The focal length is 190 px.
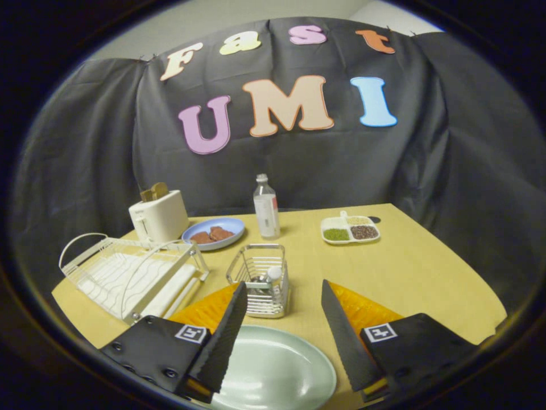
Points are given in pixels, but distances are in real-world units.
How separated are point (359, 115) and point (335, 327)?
837 mm

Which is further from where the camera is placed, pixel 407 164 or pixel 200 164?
pixel 200 164

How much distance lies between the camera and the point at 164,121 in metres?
0.798

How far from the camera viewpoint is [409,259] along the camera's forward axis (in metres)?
0.319

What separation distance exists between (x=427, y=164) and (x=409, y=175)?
0.399ft

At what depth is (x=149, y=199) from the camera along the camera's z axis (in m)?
0.533

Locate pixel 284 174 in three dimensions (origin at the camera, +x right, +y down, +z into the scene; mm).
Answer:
(49, -152, 799)

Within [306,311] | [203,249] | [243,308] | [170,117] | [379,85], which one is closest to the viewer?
[243,308]

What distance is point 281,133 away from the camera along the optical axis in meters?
0.742

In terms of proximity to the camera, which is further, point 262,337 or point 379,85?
point 379,85

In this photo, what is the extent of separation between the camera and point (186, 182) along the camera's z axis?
88.9cm

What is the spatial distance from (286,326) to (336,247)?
0.862 feet

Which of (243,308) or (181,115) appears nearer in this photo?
(243,308)

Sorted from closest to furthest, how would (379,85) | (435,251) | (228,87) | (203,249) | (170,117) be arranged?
1. (435,251)
2. (203,249)
3. (379,85)
4. (228,87)
5. (170,117)

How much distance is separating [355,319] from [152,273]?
437mm

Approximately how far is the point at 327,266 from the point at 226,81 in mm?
971

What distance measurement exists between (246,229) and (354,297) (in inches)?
21.17

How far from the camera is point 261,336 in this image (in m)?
0.204

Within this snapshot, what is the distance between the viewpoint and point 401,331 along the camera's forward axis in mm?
49

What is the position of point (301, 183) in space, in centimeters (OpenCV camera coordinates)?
(12.3, -10.7, 79.7)

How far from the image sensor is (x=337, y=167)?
2.426 feet

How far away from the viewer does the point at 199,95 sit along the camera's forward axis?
0.733m

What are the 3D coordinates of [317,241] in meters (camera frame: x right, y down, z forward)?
(0.117, 0.111, 0.481)
